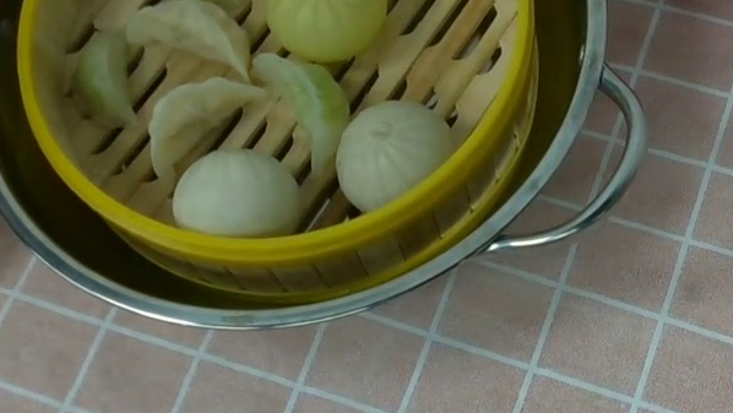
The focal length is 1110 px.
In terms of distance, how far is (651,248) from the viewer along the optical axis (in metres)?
0.498

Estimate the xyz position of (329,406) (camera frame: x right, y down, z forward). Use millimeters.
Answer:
(-16, 89, 499)

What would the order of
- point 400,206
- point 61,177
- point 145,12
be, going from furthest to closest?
point 145,12, point 61,177, point 400,206

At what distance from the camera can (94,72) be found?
20.04 inches

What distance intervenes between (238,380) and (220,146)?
0.106 meters

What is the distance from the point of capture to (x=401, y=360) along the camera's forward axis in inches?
19.71

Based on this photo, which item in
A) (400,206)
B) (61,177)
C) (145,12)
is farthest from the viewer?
(145,12)

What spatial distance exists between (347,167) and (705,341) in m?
0.176

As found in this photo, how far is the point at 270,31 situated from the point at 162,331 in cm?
14.7

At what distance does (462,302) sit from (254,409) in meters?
0.104

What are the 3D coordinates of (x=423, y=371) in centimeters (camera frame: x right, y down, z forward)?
(2.5, 7.4, 49.6)

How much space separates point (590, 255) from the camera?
502 millimetres

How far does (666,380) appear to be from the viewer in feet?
1.548

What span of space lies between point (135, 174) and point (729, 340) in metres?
0.268

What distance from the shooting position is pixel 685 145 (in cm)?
51.5

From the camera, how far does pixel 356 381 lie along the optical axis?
50.1 cm

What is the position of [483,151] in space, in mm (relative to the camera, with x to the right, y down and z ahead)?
(47, -22, 445)

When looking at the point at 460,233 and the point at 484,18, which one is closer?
the point at 460,233

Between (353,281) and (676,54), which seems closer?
(353,281)

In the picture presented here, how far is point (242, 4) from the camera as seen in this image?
52.5cm

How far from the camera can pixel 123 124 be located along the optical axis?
1.674 ft

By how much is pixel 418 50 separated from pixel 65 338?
211 millimetres
